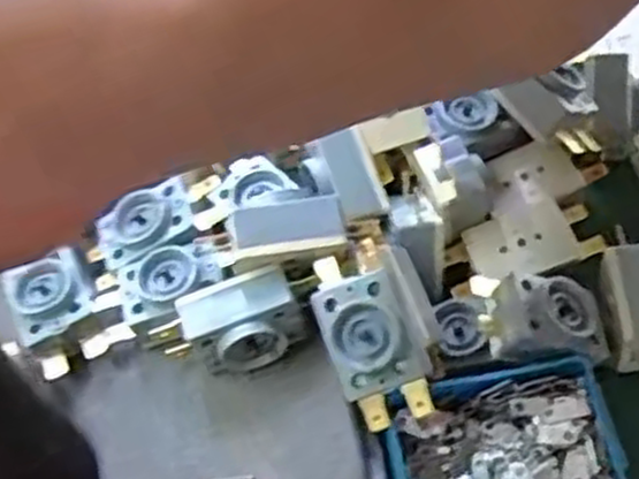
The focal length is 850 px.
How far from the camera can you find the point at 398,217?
31.3 cm

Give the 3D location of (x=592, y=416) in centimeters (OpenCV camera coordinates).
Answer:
(8.8, 5.7, 27.5)

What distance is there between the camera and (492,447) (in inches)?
11.03

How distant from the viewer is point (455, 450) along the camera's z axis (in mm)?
282

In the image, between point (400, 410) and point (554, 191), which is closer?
point (400, 410)

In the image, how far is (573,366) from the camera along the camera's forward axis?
28.3 cm

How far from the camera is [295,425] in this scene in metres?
0.280

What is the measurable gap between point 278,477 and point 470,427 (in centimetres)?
6.7

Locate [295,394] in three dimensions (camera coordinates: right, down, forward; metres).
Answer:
(-0.008, 0.053, 0.289)

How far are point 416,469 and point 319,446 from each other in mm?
34

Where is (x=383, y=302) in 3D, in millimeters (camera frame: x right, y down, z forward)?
(21, 20, 273)

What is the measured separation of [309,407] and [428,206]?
86mm

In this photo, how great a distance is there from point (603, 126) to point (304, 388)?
159 mm

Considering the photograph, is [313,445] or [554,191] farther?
[554,191]

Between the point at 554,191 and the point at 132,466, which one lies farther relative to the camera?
the point at 554,191

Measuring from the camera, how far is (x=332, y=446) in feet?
0.900

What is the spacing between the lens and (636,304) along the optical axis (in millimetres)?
292

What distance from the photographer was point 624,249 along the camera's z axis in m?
0.304

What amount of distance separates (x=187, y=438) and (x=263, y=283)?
2.28 inches

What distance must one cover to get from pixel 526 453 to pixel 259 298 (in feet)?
0.330

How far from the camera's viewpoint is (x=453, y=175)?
1.005 ft
